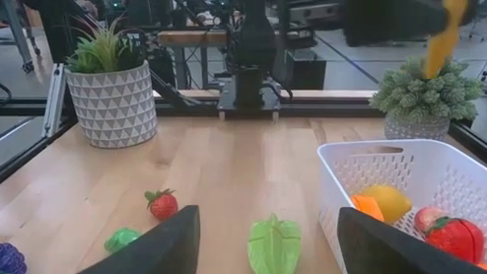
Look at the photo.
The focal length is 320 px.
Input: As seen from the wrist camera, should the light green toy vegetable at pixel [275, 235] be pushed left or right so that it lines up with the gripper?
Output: left
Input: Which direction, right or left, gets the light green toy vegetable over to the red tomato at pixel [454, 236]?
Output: right
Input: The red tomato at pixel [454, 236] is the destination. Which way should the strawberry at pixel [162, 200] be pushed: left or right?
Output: right
